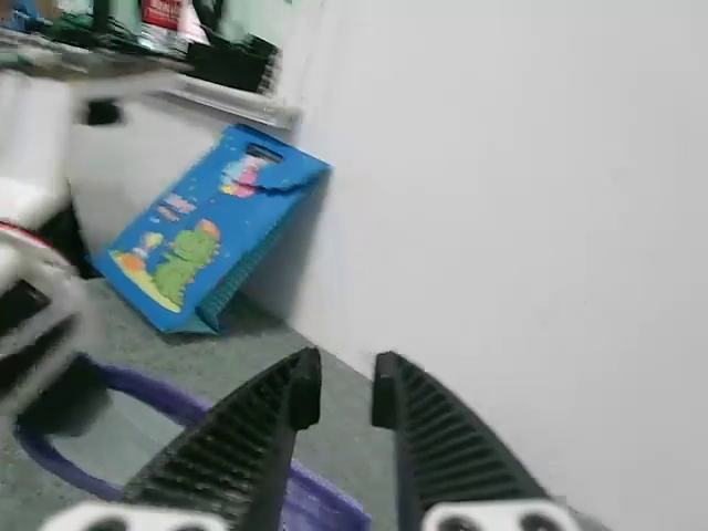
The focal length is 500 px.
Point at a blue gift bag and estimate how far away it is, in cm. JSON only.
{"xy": [180, 260], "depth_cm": 61.2}
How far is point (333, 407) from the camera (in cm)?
48.8
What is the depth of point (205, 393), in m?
0.462
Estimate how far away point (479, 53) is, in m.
0.514
